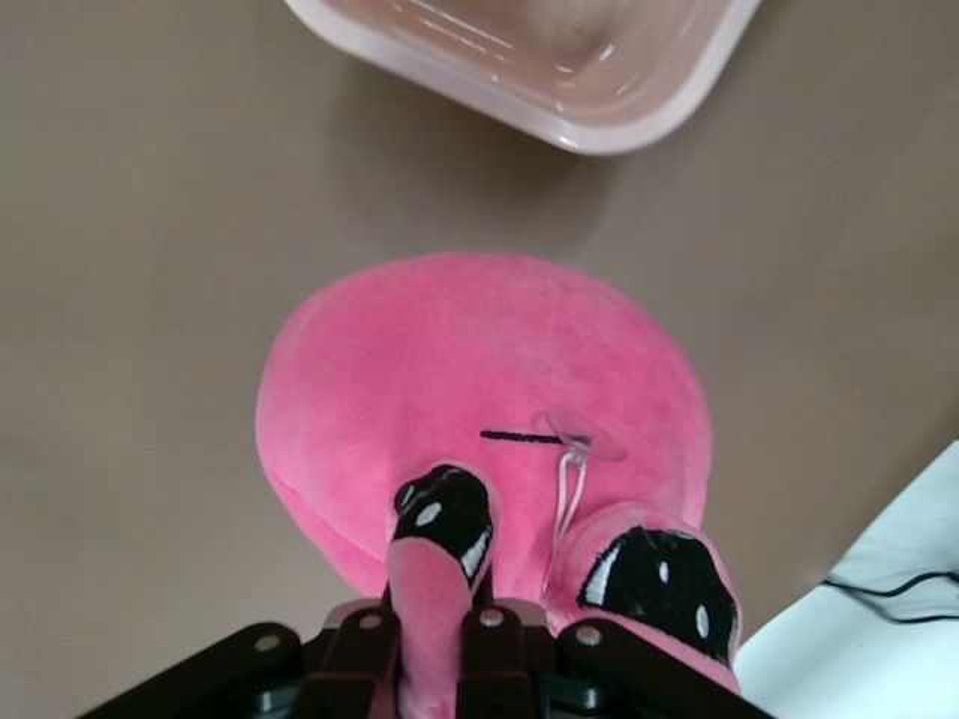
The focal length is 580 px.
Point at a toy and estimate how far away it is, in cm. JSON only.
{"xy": [471, 412], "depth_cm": 19.5}
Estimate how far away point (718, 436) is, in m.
0.551
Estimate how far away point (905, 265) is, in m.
0.470
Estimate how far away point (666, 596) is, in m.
0.144
